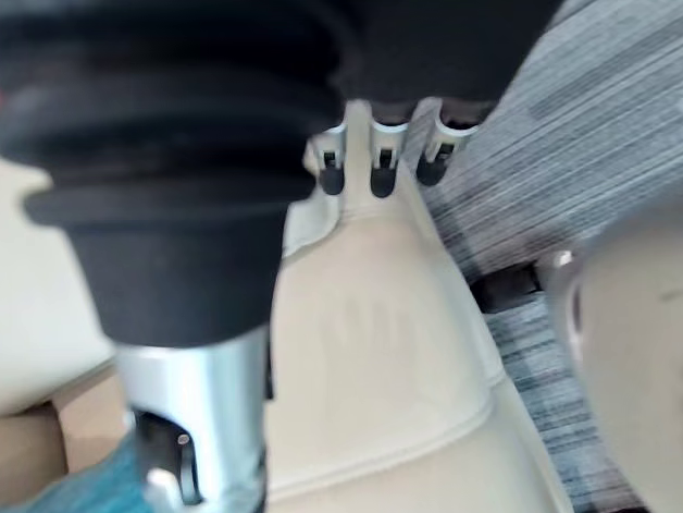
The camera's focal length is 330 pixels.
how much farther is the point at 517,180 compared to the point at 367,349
Just about 12.1 inches.
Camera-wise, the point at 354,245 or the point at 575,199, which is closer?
The point at 354,245, it seems.
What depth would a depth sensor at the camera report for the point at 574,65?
Roughly 20.3 inches from the viewpoint.
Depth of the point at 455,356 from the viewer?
Maybe 9.0 inches.
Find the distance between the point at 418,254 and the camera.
Maybe 10.1 inches.
